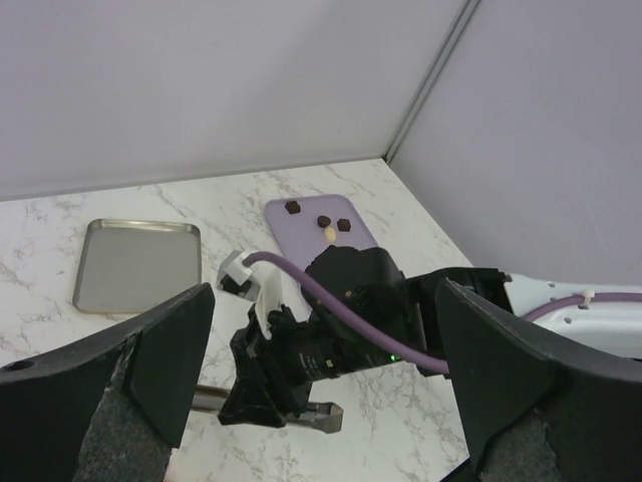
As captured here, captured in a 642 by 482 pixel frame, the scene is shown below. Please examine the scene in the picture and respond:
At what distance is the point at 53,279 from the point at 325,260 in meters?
0.51

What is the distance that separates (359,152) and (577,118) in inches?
20.27

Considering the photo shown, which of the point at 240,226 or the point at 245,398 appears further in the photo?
the point at 240,226

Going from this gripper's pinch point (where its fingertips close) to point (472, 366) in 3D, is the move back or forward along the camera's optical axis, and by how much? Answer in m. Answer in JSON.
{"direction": "back", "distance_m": 0.036}

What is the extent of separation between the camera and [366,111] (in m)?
0.97

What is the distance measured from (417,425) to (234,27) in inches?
28.46

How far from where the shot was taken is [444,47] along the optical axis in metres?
0.93

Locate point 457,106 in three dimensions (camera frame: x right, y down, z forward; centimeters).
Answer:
(32.0, -33.2, 95.3)

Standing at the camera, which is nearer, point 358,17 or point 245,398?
point 245,398

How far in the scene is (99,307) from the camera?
0.59 m

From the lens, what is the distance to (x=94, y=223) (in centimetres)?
67.8

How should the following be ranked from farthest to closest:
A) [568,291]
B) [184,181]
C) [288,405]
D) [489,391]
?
[184,181] > [288,405] > [568,291] > [489,391]

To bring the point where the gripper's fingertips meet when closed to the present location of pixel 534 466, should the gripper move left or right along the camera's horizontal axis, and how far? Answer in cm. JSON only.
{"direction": "right", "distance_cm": 4.5}

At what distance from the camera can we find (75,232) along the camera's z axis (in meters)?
0.66

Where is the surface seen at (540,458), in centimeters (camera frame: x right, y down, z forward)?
(4.3, 4.3, 7.8)

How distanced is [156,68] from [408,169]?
708 mm

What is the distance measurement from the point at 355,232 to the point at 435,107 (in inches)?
16.05

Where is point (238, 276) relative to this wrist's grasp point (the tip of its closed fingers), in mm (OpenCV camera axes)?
(-73, 10, 180)

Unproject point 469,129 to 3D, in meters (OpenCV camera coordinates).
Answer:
(0.345, -0.274, 0.940)

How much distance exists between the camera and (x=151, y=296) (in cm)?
63.1

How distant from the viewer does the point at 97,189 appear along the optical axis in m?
0.74

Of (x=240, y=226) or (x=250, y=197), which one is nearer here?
(x=240, y=226)

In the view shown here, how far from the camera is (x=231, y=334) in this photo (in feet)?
2.08

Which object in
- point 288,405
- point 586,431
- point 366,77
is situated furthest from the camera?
point 366,77

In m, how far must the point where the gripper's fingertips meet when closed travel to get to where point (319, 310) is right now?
0.14

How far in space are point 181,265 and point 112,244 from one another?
11.9cm

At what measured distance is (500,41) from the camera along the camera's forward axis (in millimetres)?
840
